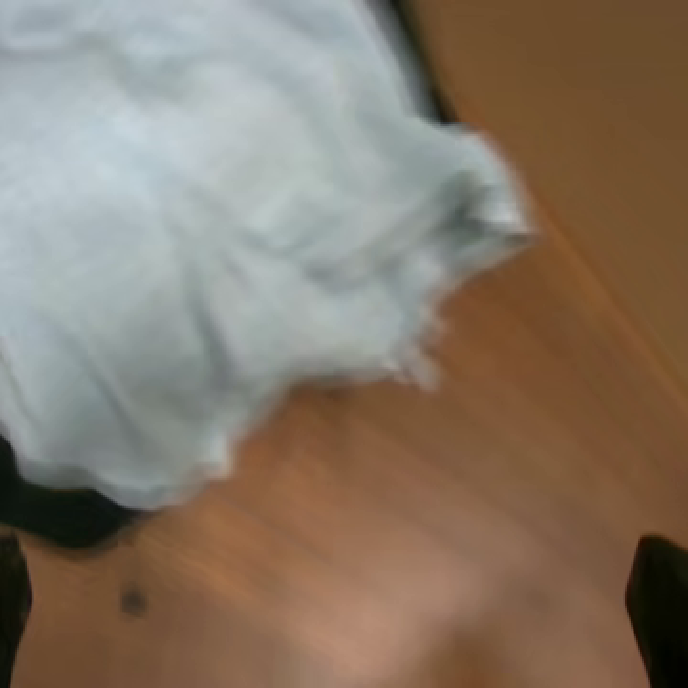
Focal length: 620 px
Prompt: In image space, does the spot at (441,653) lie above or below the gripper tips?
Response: Below

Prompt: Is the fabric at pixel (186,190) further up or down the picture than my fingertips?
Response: Up

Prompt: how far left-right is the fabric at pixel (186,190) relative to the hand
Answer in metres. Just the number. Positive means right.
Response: -0.04

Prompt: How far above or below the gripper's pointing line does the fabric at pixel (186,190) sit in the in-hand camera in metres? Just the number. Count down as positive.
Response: -0.04

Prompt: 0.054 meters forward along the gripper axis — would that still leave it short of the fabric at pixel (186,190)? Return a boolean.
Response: True

